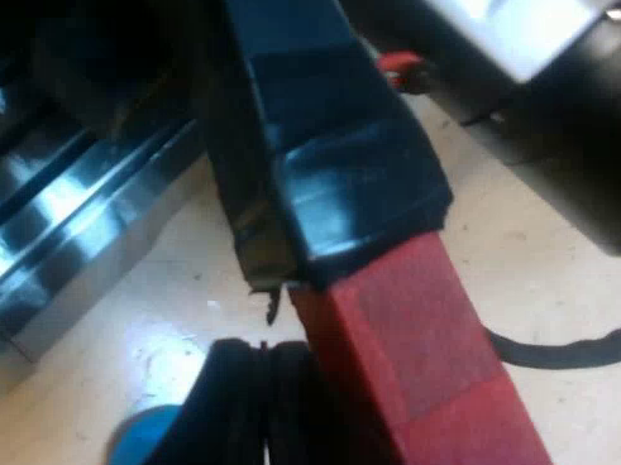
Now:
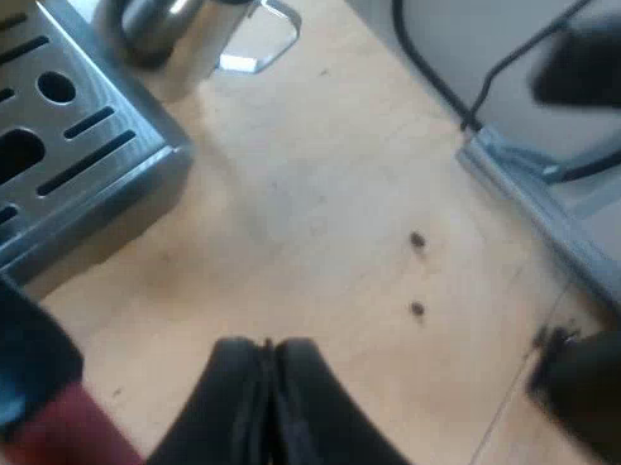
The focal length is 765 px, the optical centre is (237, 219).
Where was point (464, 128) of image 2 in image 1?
out of view
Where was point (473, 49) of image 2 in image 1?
out of view
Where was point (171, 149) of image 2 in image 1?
out of view
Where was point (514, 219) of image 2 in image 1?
out of view
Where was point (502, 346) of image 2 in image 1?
out of view
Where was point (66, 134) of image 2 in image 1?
out of view
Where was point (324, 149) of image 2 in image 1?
out of view
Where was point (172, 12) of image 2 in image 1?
out of view
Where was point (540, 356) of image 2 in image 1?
out of view
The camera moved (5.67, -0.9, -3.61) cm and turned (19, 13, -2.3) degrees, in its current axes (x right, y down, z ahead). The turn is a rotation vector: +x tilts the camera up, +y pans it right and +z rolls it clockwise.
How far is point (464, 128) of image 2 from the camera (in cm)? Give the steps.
Same point in image 1: out of view, so can't triangulate
Estimated depth: about 65.6 cm
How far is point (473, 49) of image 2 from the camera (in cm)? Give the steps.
Same point in image 1: out of view, so can't triangulate
Estimated depth: about 70.4 cm
